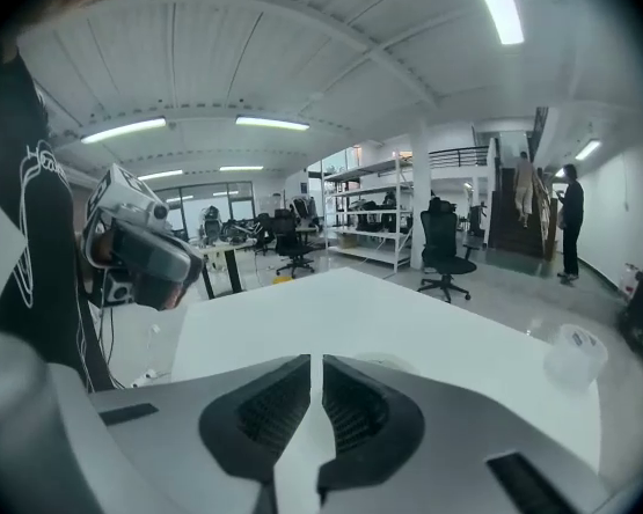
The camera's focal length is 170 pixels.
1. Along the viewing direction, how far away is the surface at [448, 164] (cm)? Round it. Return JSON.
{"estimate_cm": 567}
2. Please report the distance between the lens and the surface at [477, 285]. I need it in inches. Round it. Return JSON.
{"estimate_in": 77}
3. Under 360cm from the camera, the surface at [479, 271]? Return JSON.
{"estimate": true}
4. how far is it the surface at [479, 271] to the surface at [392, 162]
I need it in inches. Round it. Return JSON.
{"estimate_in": 91}
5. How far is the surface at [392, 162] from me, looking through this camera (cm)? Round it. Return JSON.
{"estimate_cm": 259}
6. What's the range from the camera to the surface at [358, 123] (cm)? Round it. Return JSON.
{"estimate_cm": 305}
